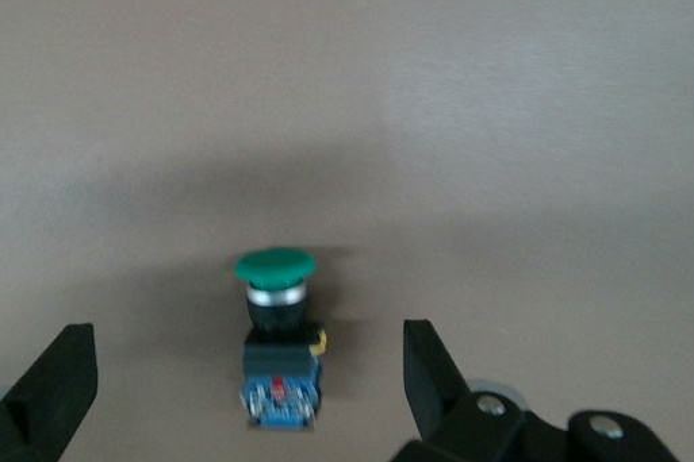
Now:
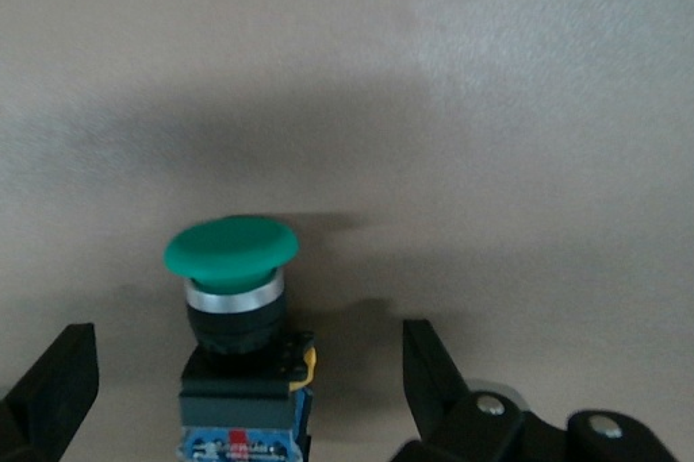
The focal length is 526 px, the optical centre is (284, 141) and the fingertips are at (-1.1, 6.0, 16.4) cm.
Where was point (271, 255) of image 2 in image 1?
[299, 271]
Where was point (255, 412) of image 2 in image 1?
[291, 366]
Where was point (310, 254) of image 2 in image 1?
[323, 271]
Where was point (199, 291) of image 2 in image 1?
[254, 291]
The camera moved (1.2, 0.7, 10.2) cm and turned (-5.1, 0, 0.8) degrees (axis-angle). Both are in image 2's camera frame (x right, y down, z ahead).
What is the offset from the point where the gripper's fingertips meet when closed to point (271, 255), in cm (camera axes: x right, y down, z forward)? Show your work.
In image 1: (299, 271)
Lens distortion: small
With the camera's turn undone = (299, 271) rotated by (5.1, 0, -0.8) degrees = (300, 222)
Disparity in y = 222 - 255 = -33 px
Pixels from centre = 222 - 141 = 81 px
Depth = (focal length × move down - pixels from centre × move ahead) / disparity = (526 × 0.7 - 81 × 10.2) / (-33) = (368.2 - 826.2) / (-33) = -458 / (-33) = 13.9 cm
Right of the camera = (x - centre x) × depth / focal length = (271 - 284) × 13.9 / 526 = -0.3 cm
Down from the camera = (y - centre y) × depth / focal length = (255 - 141) × 13.9 / 526 = 3.0 cm
From the fingertips = (right, down, depth) - fingertips = (-0.3, 3.0, 13.9) - (-1.1, 6.0, 16.4) = (0.8, -3.0, -2.5) cm
Would closing now pinch that exact spot? no
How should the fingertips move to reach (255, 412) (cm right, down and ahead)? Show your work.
In image 1: (291, 366)
Lens distortion: small
With the camera's turn undone = (291, 366) rotated by (5.1, 0, -0.8) degrees = (293, 312)
Disparity in y = 312 - 412 = -100 px
Pixels from centre = 312 - 141 = 171 px
Depth = (focal length × move down - pixels from centre × move ahead) / disparity = (526 × 0.7 - 171 × 10.2) / (-100) = (368.2 - 1744.2) / (-100) = -1376 / (-100) = 13.8 cm
Right of the camera = (x - centre x) × depth / focal length = (255 - 284) × 13.8 / 526 = -0.8 cm
Down from the camera = (y - centre y) × depth / focal length = (412 - 141) × 13.8 / 526 = 7.1 cm
From the fingertips = (right, down, depth) - fingertips = (-0.8, 7.1, 13.8) - (-1.1, 6.0, 16.4) = (0.3, 1.1, -2.6) cm
Would closing now pinch that exact spot? maybe
